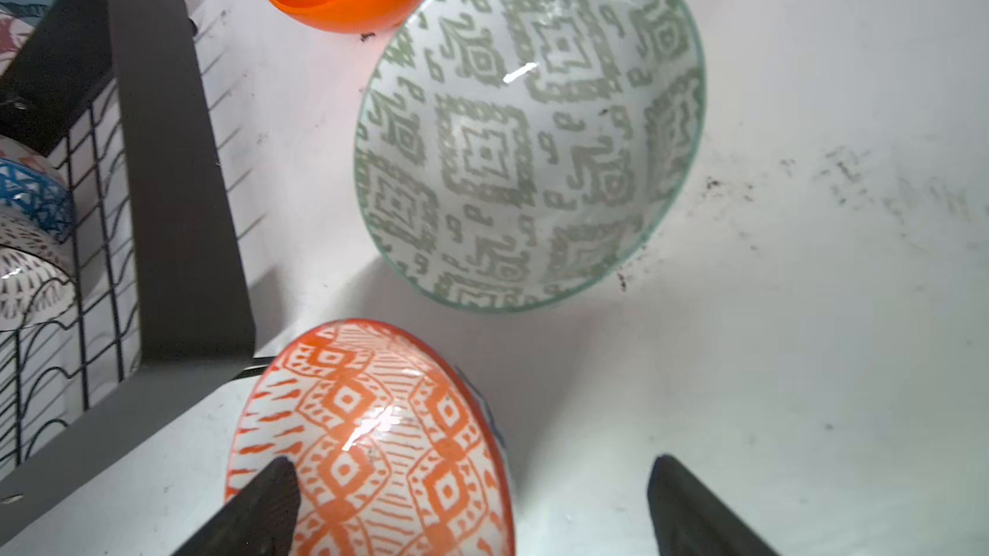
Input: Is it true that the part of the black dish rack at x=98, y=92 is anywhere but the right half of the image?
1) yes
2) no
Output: 1
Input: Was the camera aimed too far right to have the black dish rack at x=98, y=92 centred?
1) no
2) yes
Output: 2
